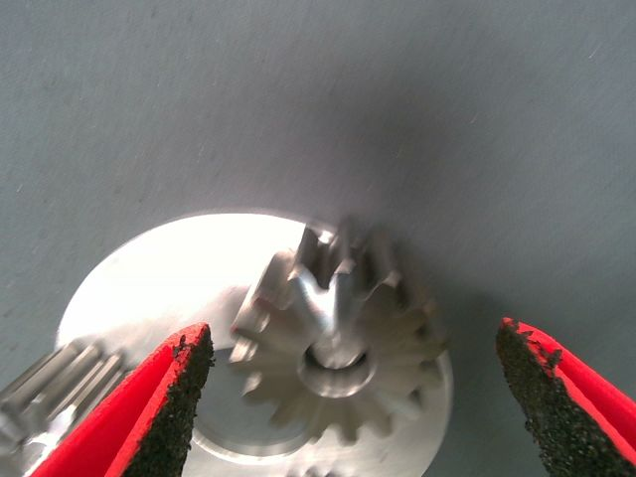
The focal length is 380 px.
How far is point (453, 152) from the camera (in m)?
0.106
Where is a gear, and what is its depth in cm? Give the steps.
Position in the image: (334, 347)
Edge pixels: (280, 253), (380, 434)
Size in the image = sqrt((380 - 280)^2 + (434 - 253)^2) = 207 px
Real size ≈ 5.1 cm
Distance = focal length * real size / size in the image = 380 * 5.1 / 207 = 9.4 cm
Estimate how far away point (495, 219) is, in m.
0.112
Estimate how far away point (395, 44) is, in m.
0.097
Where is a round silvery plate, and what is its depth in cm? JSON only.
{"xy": [189, 270], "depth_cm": 11.2}
